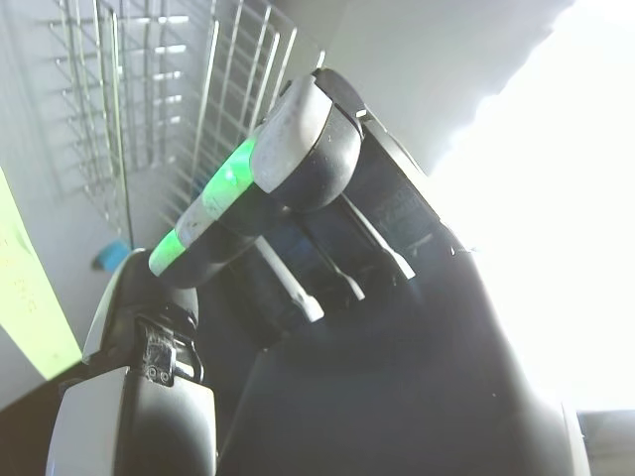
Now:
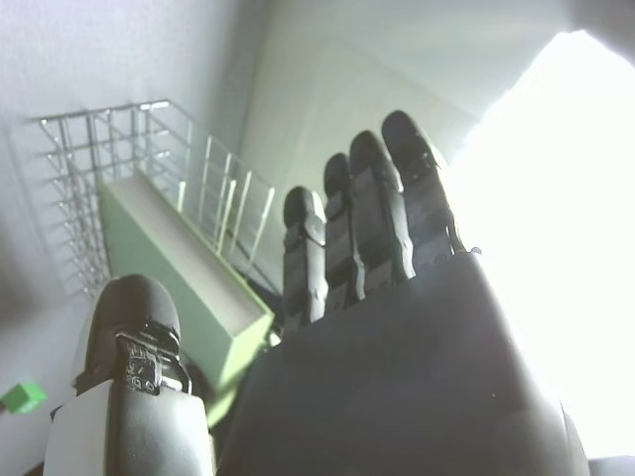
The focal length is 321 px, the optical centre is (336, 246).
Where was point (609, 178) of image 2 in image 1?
out of view
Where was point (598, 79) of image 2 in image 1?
out of view
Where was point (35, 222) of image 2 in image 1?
[33, 110]
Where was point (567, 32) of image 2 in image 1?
out of view
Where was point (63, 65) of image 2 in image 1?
out of view
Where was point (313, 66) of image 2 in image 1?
out of view
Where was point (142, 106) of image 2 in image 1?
out of view
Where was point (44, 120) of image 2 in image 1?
out of view
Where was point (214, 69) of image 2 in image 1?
out of view
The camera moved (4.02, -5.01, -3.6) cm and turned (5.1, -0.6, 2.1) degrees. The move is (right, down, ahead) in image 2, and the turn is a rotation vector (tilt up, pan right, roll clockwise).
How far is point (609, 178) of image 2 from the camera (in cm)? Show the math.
In image 1: out of view, so can't triangulate
Estimated depth: about 32.7 cm
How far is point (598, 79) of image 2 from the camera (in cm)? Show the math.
In image 1: out of view, so can't triangulate
Estimated depth: about 29.3 cm
